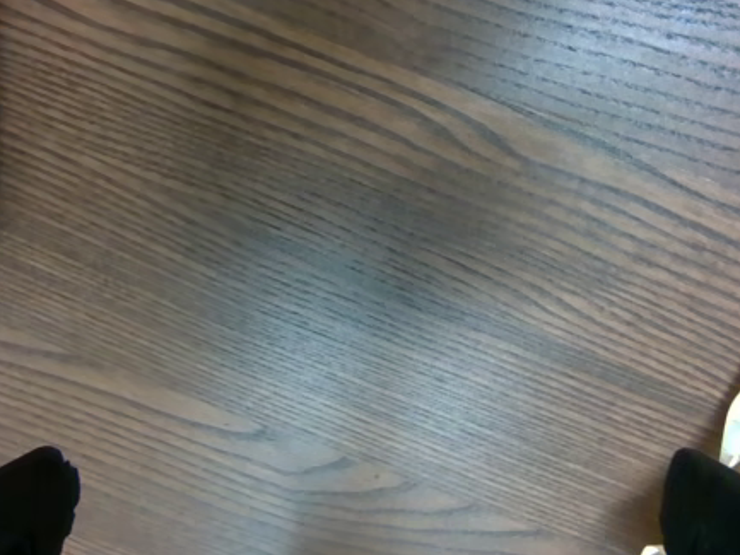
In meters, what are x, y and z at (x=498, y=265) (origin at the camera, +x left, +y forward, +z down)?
(-0.046, 0.201, -0.004)

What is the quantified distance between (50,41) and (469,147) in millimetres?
150

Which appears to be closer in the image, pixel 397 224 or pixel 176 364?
pixel 397 224

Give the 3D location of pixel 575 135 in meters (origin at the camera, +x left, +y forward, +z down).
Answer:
(-0.066, 0.181, -0.046)

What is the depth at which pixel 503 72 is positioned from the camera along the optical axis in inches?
6.96

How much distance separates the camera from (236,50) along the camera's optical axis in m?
0.185

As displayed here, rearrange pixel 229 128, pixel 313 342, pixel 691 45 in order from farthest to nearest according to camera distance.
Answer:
pixel 313 342, pixel 229 128, pixel 691 45

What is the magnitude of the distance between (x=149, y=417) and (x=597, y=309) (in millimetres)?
196

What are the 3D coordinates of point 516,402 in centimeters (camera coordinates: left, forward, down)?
(-5.8, 22.1, 5.0)

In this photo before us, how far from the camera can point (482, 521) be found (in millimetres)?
247

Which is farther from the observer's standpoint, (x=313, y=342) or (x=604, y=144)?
(x=313, y=342)

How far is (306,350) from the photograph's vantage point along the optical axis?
226mm

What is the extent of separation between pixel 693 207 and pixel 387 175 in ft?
0.335

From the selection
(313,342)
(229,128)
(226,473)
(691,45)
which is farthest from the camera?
(226,473)

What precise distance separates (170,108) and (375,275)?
0.311ft

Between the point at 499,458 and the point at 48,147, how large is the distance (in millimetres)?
217

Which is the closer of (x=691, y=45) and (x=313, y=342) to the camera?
(x=691, y=45)

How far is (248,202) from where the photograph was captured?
0.672ft

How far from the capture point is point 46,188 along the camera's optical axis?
0.213 metres

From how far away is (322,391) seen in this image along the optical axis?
232mm

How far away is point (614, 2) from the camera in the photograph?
0.542ft

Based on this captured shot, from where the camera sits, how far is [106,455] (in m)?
0.263

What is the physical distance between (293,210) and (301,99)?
0.039 meters
